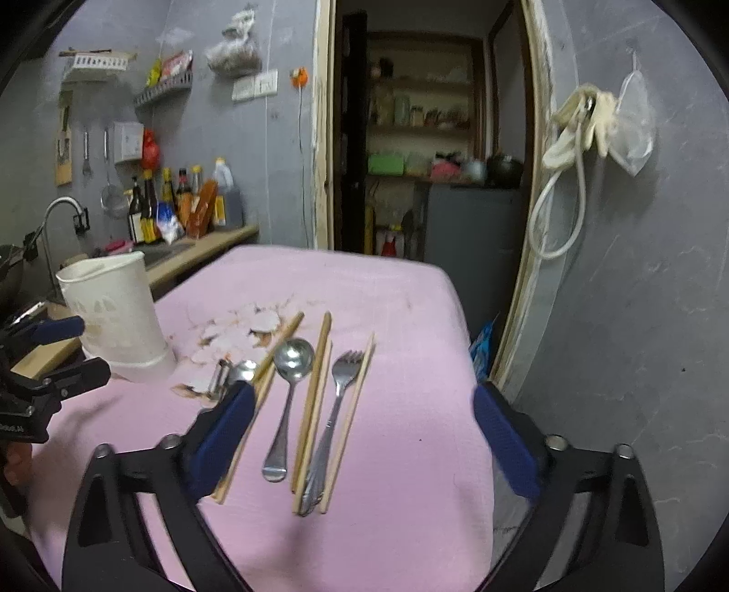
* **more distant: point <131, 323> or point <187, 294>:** Point <187, 294>
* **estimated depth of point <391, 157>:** 175.2 centimetres
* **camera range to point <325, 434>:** 20.0 centimetres
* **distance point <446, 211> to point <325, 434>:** 111.9 centimetres
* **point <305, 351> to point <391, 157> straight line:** 183.9 centimetres
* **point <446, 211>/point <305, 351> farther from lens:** Point <446, 211>
